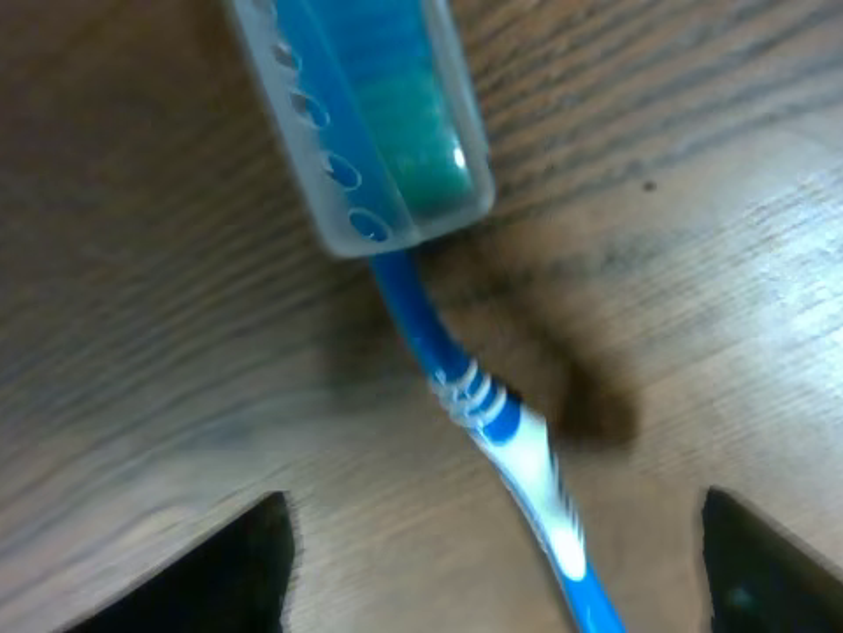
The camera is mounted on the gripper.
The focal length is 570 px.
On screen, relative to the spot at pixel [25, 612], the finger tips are higher.
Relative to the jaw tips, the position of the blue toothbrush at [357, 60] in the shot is higher.
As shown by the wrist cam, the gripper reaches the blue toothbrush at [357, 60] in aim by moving up.
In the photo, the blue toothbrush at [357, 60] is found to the left of the gripper.
